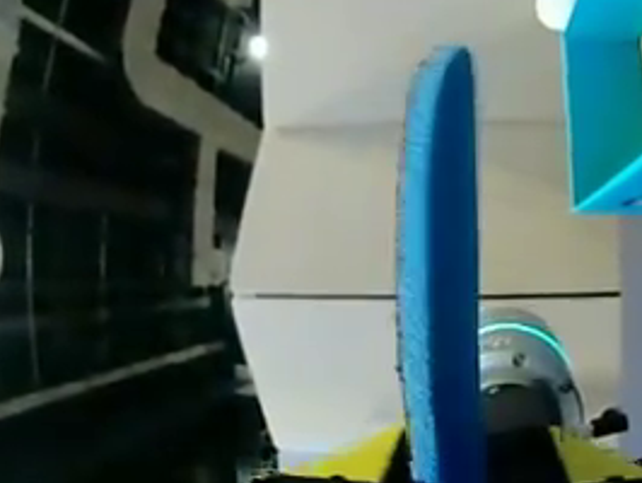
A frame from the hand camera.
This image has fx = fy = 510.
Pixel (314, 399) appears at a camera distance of 1.96 m.
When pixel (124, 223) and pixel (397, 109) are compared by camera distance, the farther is pixel (124, 223).
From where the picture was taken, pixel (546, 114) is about 1.80 m away.
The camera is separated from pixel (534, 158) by 1.76 m.
